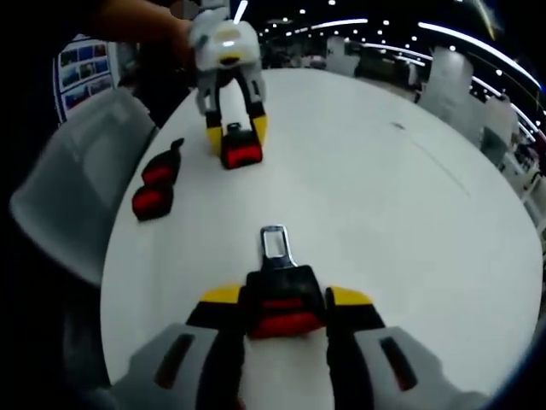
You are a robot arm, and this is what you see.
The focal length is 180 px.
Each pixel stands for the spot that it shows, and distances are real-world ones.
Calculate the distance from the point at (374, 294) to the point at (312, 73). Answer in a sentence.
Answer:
The direct distance between the point at (374, 294) and the point at (312, 73) works out to 1398 millimetres.
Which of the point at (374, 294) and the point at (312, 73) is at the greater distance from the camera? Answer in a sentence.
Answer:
As for the point at (374, 294) and the point at (312, 73), the farther away is the point at (312, 73).
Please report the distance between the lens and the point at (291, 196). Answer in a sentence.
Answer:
Measured from the camera, the point at (291, 196) is 196 millimetres away.
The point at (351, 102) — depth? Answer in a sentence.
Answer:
The range from the camera to the point at (351, 102) is 480 millimetres.
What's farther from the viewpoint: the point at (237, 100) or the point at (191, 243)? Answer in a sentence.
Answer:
Between the point at (237, 100) and the point at (191, 243), the one lying at greater depth is the point at (237, 100).
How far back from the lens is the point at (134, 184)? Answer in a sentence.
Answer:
Relative to the camera, the point at (134, 184) sits at a depth of 223 millimetres.
